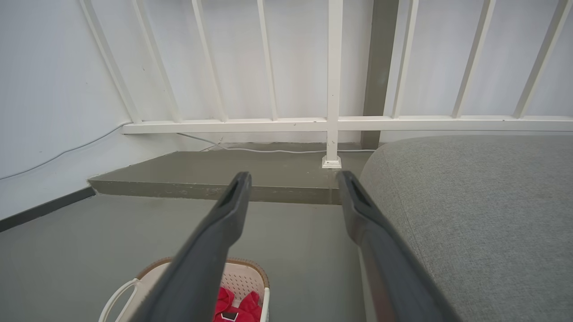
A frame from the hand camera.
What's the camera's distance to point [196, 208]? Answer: 80.7cm.
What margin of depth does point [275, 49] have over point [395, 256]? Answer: 82.5cm.
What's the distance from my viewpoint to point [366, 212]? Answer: 8.1cm.
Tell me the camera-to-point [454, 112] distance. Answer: 68.6cm.
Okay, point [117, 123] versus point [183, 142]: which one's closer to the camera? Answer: Point [117, 123].
